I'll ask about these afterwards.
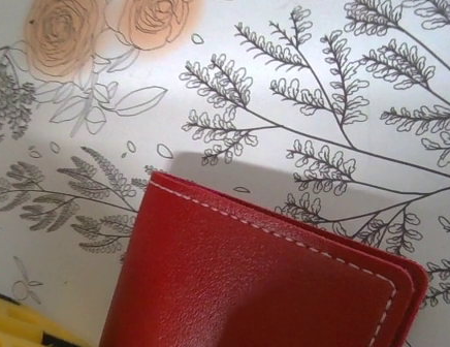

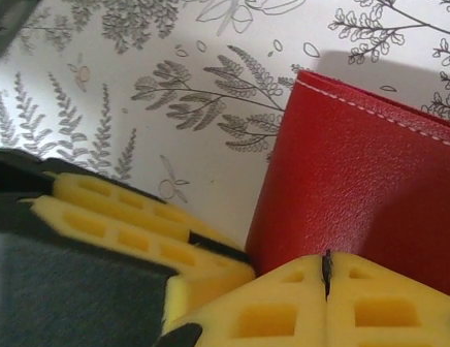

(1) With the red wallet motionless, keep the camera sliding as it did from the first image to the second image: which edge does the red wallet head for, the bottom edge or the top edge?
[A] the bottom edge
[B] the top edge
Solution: [B] the top edge
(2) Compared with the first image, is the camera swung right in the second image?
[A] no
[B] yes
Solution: [A] no
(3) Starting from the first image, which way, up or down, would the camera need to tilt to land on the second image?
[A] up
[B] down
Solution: [B] down
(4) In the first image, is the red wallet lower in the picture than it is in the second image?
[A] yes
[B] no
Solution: [A] yes
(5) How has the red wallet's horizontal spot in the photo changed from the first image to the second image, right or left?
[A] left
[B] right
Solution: [B] right
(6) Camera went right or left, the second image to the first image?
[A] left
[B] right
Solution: [B] right
